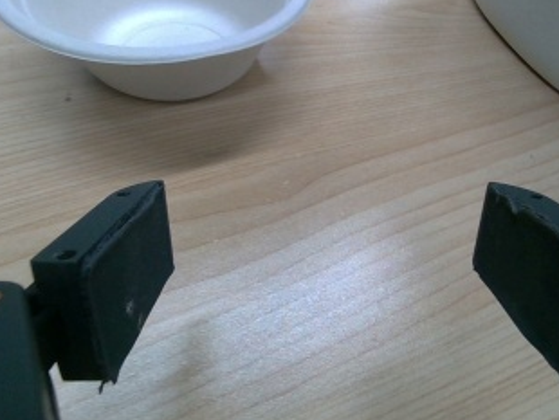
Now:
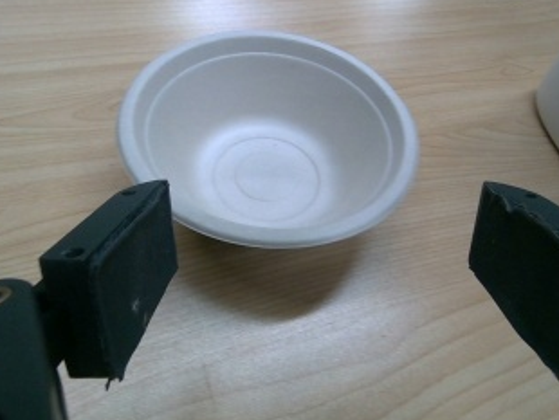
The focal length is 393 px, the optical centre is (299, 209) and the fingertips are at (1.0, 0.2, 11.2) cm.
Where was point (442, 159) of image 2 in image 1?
[366, 36]
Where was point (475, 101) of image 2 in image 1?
out of view
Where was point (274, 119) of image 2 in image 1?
[183, 3]
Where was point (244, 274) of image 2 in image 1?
[144, 134]
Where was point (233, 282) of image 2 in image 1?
[132, 141]
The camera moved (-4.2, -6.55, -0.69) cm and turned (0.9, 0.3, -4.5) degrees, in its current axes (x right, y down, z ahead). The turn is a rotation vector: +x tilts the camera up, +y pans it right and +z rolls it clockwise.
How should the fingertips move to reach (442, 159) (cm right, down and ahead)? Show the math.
In image 1: (366, 36)
Lens distortion: small
Without the rotation = (366, 36) rotated by (-0.9, -0.3, 4.5) degrees = (376, 49)
Shift in y = 49 − 159 = -110 px
Pixels from centre = 49 − 209 = -160 px
Depth = (focal length × move down − pixels from centre × move ahead) / shift = (393 × (-6.55) − (-160) × (-0.69)) / (-110) = (-2574.15 − 110.4) / (-110) = -2684.55 / (-110) = 24.4 cm
Right of the camera = (x − centre x) × depth / focal length = (442 − 299) × 24.4 / 393 = 8.9 cm
Down from the camera = (y − centre y) × depth / focal length = (159 − 209) × 24.4 / 393 = -3.1 cm
Offset = (right, down, depth) − fingertips = (8.9, -3.1, 24.4) − (1.0, 0.2, 11.2) = (7.9, -3.3, 13.2) cm
Between the fingers? no
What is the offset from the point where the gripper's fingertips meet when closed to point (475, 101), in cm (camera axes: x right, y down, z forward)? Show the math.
In image 1: out of view, so can't triangulate
Depth ≈ 27.9 cm
Right of the camera = (x − centre x) × depth / focal length = (475 − 299) × 27.9 / 393 = 12.5 cm
Down from the camera = (y − centre y) × depth / focal length = (101 − 209) × 27.9 / 393 = -7.7 cm
Offset = (right, down, depth) − fingertips = (12.5, -7.7, 27.9) − (1.0, 0.2, 11.2) = (11.5, -7.9, 16.7) cm
Between the fingers? no
